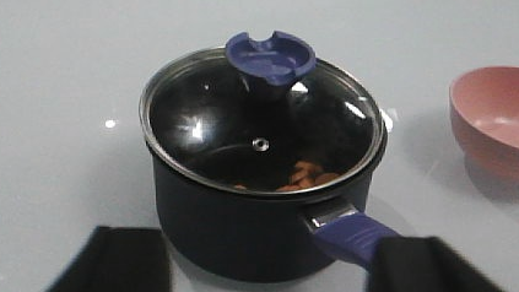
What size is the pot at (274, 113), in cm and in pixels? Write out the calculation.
Physical span: about 16.8 cm
Opposite edges: (248, 36), (289, 279)
Span in pixels = sqrt((289 - 248)^2 + (279 - 36)^2) = 246 px
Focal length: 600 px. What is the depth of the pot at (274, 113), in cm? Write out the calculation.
Depth = focal length * physical span / span in pixels = 600 * 16.8 / 246 = 41.0 cm
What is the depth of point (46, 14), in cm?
72.1
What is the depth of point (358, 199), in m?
0.400
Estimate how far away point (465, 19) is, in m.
0.788
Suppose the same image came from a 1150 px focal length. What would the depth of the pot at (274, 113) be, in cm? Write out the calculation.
Depth = focal length * physical span / span in pixels = 1150 * 16.8 / 246 = 78.5 cm
